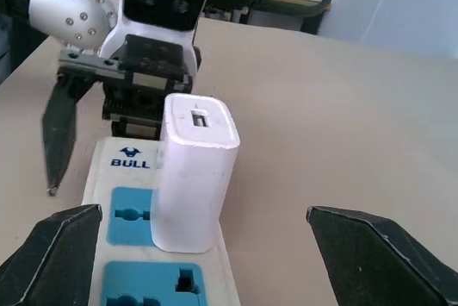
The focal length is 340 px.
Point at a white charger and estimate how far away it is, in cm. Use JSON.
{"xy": [200, 139], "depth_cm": 11.3}
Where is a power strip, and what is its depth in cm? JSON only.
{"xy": [124, 161], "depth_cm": 17.3}
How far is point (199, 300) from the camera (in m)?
0.12
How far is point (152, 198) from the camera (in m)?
0.14
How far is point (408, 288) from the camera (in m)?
0.06
